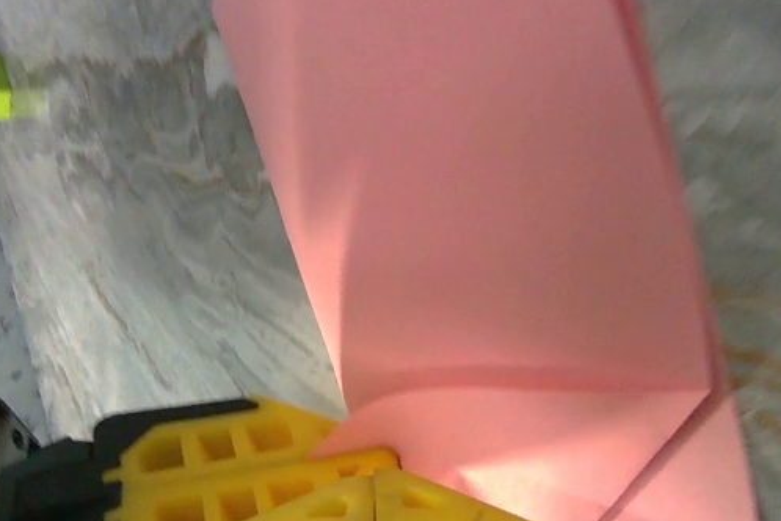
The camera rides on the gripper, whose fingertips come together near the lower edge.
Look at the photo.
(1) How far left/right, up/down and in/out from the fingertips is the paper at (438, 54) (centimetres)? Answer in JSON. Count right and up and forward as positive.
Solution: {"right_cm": 1.2, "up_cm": 6.0, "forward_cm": 5.0}
